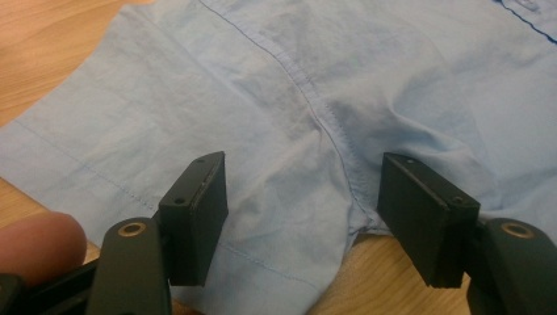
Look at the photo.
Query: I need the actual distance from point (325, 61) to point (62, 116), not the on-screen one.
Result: about 0.124 metres
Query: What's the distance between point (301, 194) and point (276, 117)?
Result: about 0.035 metres
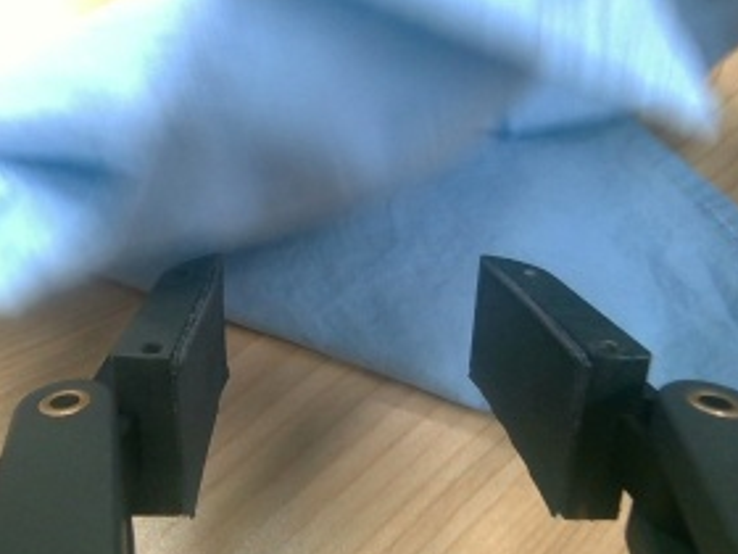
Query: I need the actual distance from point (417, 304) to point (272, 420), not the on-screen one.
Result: about 0.052 metres
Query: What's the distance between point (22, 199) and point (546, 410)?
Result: about 0.103 metres
